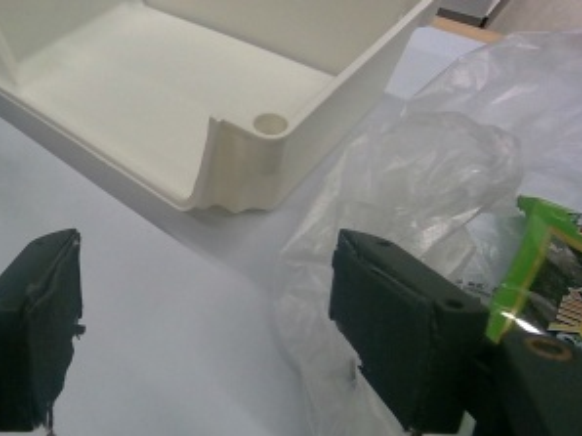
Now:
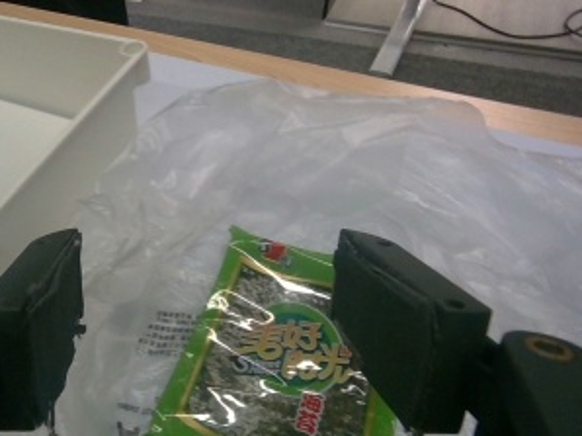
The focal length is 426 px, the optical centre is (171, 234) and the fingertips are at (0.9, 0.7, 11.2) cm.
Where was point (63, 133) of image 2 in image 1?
[359, 63]
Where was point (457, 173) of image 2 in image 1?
out of view
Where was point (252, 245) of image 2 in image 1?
[563, 218]
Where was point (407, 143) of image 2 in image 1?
out of view
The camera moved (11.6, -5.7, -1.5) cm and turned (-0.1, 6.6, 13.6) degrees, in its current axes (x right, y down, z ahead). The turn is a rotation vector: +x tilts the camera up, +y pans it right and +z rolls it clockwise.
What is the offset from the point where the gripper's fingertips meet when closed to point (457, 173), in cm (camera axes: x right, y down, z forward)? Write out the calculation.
Match in image 1: out of view, so can't triangulate
Depth by eye ≈ 23.0 cm
Right of the camera ≈ 15.6 cm
Down from the camera ≈ -3.3 cm
From the fingertips = (right, down, depth) - fingertips = (15.6, -3.3, 23.0) - (0.9, 0.7, 11.2) = (14.7, -4.0, 11.8) cm
If I closed now, would that point be between the fingertips? no
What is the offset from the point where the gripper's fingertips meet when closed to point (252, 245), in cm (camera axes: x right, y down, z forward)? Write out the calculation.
Match in image 1: (563, 218)
Lens distortion: small
With the camera's turn undone = (563, 218) rotated by (0.1, -6.6, -13.6) degrees = (468, 141)
Shift in x = 468 - 252 = 216 px
Pixels from centre = 468 - 171 = 297 px
Depth = (focal length * move right - pixels from centre * move ahead) / shift = (426 * 11.6 - 297 * (-1.5)) / 216 = (4941.6 - (-445.5)) / 216 = 5387.1 / 216 = 24.9 cm
Right of the camera = (x - centre x) * depth / focal length = (252 - 171) * 24.9 / 426 = 4.7 cm
Down from the camera = (y - centre y) * depth / focal length = (245 - 234) * 24.9 / 426 = 0.6 cm
From the fingertips = (right, down, depth) - fingertips = (4.7, 0.6, 24.9) - (0.9, 0.7, 11.2) = (3.8, -0.1, 13.7) cm
If I closed now, would that point be between the fingertips? no
